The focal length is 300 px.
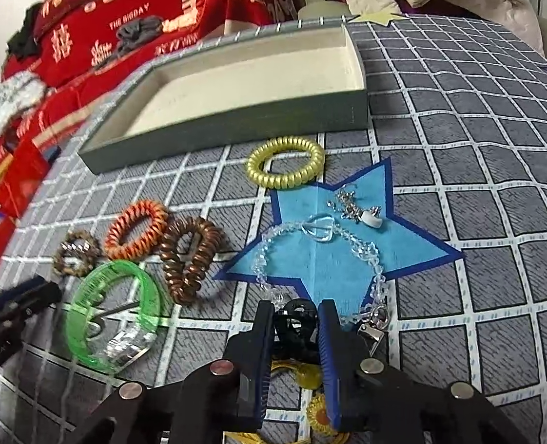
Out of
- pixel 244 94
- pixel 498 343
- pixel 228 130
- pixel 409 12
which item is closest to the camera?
pixel 498 343

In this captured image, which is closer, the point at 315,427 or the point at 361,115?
the point at 315,427

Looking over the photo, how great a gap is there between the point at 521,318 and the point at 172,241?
0.668 ft

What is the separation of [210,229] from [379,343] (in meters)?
0.12

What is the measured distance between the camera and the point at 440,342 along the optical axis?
11.5 cm

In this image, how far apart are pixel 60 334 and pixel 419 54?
0.46 metres

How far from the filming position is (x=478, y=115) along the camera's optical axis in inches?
8.06

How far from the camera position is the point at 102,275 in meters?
0.19

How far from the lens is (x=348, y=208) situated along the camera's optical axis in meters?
0.17

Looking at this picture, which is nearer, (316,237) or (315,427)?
(315,427)

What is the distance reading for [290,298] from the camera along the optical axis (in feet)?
0.49

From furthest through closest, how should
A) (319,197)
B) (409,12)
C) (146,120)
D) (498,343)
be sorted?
(409,12)
(146,120)
(319,197)
(498,343)

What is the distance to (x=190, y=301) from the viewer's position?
153 millimetres

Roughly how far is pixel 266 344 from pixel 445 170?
0.547ft

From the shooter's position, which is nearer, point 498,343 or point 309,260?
point 498,343

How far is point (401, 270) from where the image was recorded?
0.14 metres

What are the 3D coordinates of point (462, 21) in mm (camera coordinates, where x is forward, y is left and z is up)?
(379, -339, 380)

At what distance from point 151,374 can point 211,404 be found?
0.10 metres

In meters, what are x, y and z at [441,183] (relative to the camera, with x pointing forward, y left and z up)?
(0.171, -0.108, 0.026)

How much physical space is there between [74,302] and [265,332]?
0.17 m

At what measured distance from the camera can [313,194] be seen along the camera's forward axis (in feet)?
0.63

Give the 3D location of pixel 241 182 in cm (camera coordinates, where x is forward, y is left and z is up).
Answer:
(21.6, 2.4, 2.8)

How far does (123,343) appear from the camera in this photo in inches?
5.82
